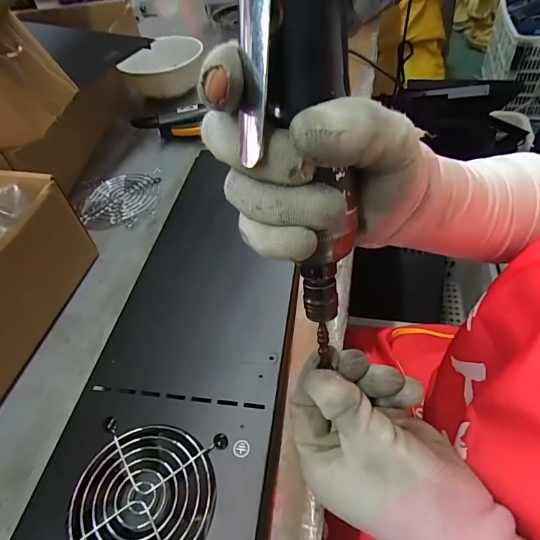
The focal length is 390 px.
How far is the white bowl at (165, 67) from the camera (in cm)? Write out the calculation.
Edges: (116, 66), (200, 66)
Physical size ~ 14.4 cm
Size in the image = 200 - 116 = 84 px
Depth = focal length * physical size / size in the image = 390 * 14.4 / 84 = 66.9 cm
